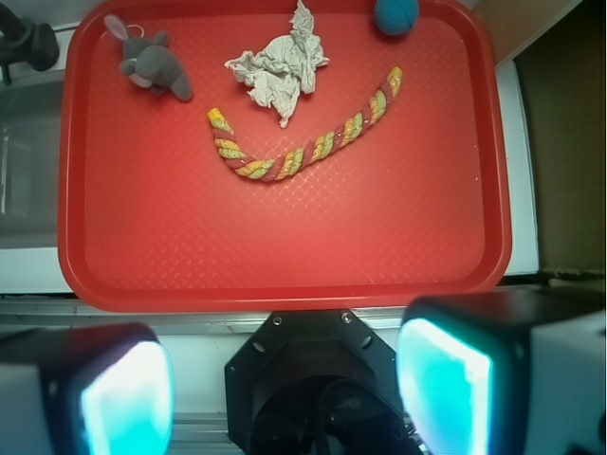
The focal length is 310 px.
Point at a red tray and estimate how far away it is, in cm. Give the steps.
Position in the image: (285, 257)
Edge pixels: (61, 156), (505, 156)
Apparent size = 505 - 61 = 444 px
Physical size ≈ 40.5 cm
Depth = focal length * physical size / apparent size = 310 * 40.5 / 444 = 28.3 cm
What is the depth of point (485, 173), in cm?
28.5
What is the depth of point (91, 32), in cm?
28.0
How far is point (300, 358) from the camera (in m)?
0.223
